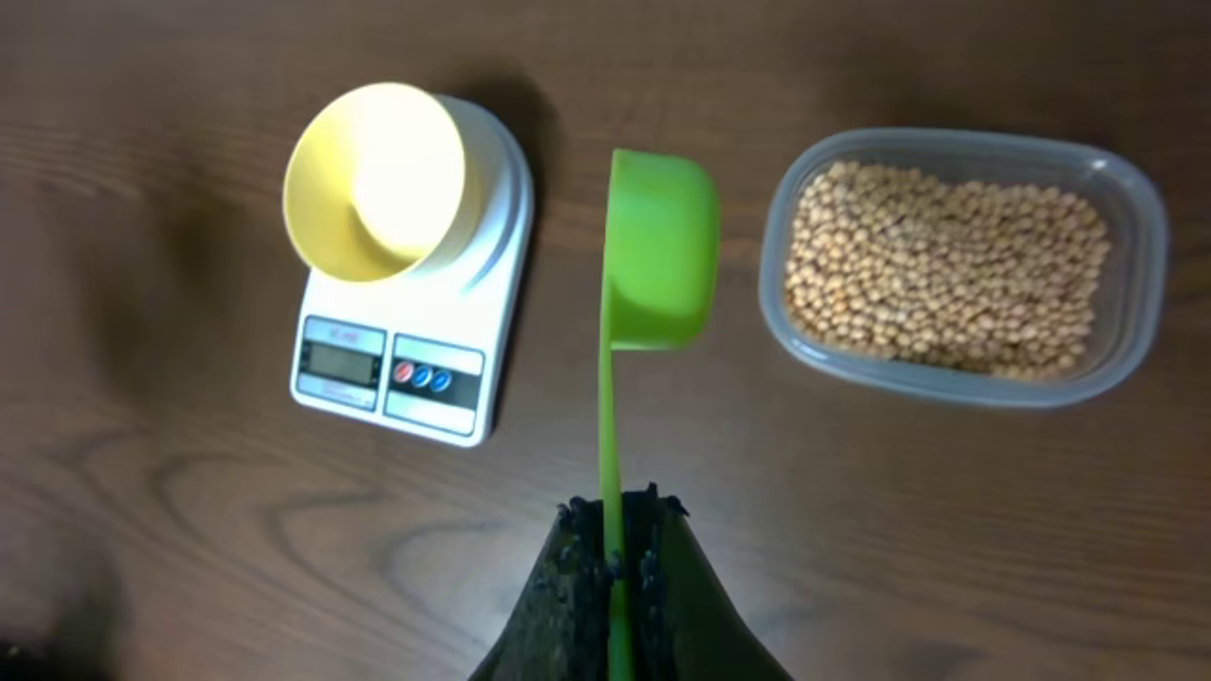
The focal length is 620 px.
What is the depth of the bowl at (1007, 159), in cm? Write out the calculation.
True span ≈ 12.0 cm
Edge pixels: (948, 399), (977, 134)
Span in pixels = sqrt((977 - 948)^2 + (399 - 134)^2) = 267 px
Depth = focal length * true span / span in pixels = 620 * 12.0 / 267 = 27.9 cm
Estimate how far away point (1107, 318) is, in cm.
26.4
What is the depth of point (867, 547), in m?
0.335
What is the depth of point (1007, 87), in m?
0.344
